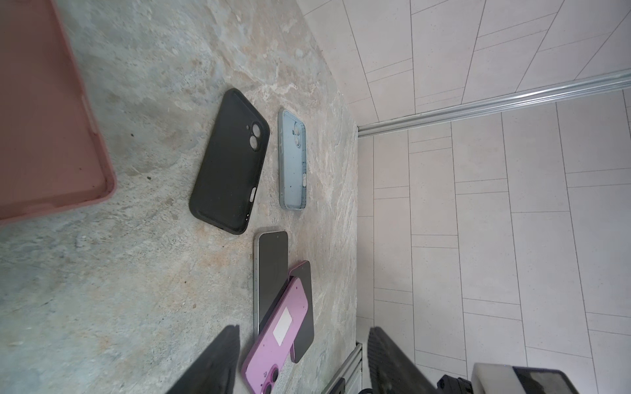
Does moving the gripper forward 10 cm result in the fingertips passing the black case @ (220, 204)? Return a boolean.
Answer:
false
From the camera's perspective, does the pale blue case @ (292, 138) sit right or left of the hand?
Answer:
left
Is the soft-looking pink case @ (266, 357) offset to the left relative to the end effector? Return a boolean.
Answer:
true
